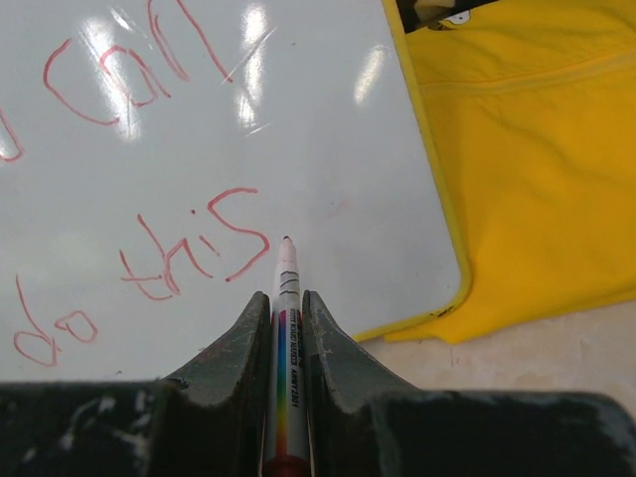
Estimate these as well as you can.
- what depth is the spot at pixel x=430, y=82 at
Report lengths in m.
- 0.306 metres
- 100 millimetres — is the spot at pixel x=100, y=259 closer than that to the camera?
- no
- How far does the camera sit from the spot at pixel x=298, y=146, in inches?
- 8.9 inches
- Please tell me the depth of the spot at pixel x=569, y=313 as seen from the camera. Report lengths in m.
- 0.262 metres
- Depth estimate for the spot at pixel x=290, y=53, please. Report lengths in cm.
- 20.8 centimetres
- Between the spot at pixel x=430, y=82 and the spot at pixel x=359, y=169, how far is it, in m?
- 0.121 metres
